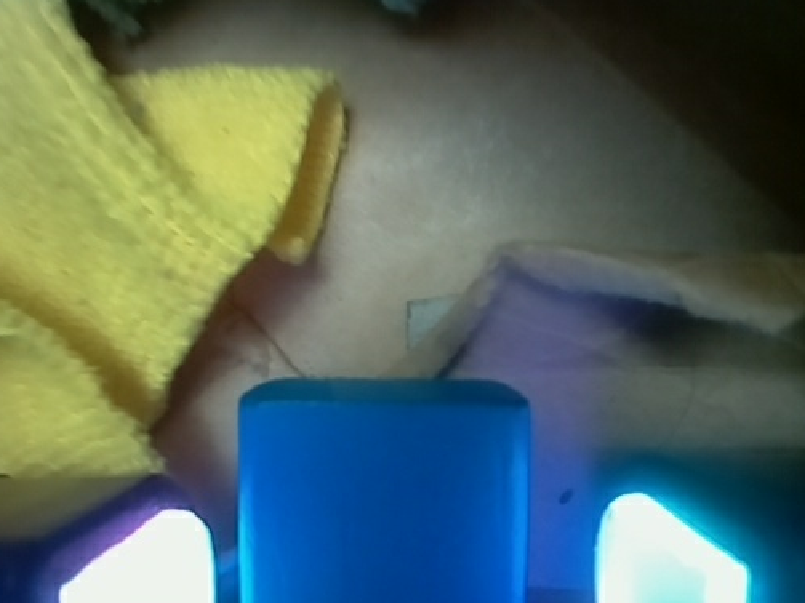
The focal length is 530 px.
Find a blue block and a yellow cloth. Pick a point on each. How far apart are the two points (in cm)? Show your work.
Blue block: at (386, 488), depth ≈ 5.8 cm
Yellow cloth: at (84, 208), depth ≈ 6.4 cm
Difference in the image plane ≈ 5.0 cm
Depth difference = 6.4 - 5.8 = 0.6 cm
Total distance = √(difference in the image plane² + depth difference²) = √(5.0² + 0.6²) = 5.0 cm
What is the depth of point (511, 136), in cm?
7.7
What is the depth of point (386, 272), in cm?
7.9
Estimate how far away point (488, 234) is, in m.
0.08
